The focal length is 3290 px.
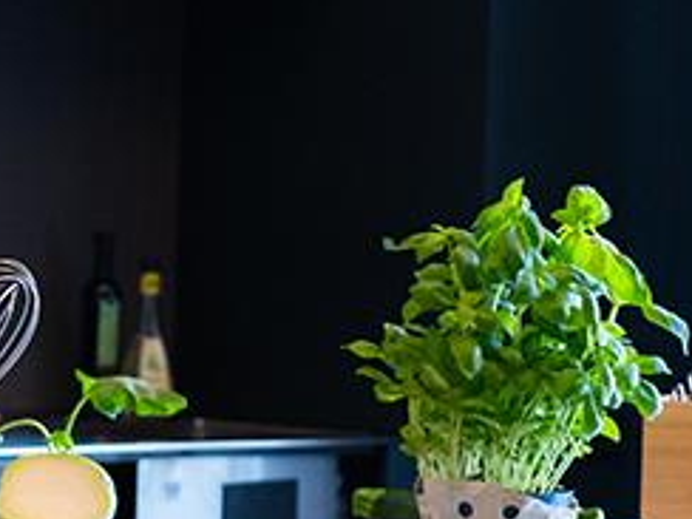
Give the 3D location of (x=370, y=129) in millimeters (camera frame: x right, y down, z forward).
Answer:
(33, -188, 4786)

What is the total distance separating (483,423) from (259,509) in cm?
212

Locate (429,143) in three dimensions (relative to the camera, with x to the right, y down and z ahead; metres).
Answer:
(0.12, -0.16, 4.68)

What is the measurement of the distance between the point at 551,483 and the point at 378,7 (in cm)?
245

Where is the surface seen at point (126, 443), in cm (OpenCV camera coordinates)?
(-28, 24, 424)

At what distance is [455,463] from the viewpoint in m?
2.33

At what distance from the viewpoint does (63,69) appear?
496 cm

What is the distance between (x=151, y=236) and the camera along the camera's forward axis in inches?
201

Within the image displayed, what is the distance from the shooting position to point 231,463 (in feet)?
14.3

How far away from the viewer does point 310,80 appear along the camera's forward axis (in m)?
4.87

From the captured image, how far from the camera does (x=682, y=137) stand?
487 centimetres

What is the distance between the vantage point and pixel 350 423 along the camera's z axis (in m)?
4.76

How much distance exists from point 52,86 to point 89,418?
0.56 m

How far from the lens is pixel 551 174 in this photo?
4765mm

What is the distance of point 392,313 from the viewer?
474cm
